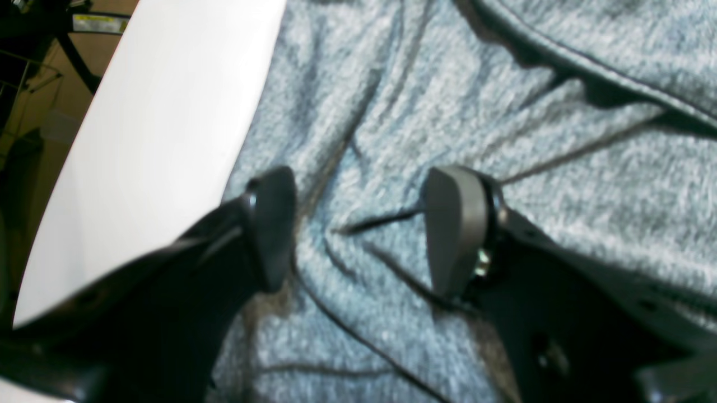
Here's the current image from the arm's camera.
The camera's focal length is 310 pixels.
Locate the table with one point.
(168, 112)

